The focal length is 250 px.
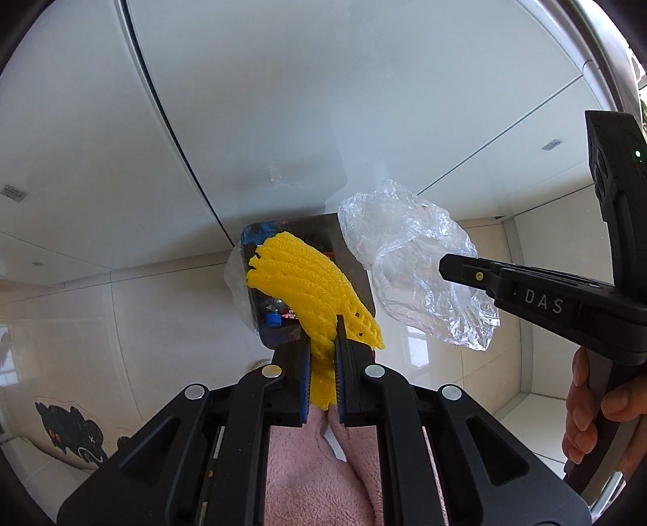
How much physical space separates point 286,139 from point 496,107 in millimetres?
227

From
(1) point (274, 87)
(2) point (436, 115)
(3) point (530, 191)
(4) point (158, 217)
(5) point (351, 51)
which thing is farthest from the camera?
(3) point (530, 191)

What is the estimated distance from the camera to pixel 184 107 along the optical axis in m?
0.136

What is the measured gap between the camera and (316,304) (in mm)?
96

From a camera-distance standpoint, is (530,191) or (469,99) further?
(530,191)

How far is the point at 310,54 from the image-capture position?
0.119 m

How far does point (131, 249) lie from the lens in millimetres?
409

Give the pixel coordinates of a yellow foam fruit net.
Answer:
[303,283]

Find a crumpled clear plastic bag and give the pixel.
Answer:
[409, 251]

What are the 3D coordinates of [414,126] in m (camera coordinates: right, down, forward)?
(0.094, -0.140, 0.221)

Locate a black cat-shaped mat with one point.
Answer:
(73,433)

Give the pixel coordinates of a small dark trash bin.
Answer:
(356,279)

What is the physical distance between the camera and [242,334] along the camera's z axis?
2.126 ft

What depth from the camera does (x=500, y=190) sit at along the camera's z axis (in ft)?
1.611

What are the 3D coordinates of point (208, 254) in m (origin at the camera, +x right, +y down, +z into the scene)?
(-0.328, -0.018, 0.658)

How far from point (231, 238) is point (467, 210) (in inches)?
26.04

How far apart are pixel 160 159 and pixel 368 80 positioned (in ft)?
0.651

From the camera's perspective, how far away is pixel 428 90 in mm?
162

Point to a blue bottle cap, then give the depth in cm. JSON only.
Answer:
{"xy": [273, 321], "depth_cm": 44.5}

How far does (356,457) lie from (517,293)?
410 millimetres

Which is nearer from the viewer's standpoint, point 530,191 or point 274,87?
point 274,87

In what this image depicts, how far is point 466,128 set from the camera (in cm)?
22.6
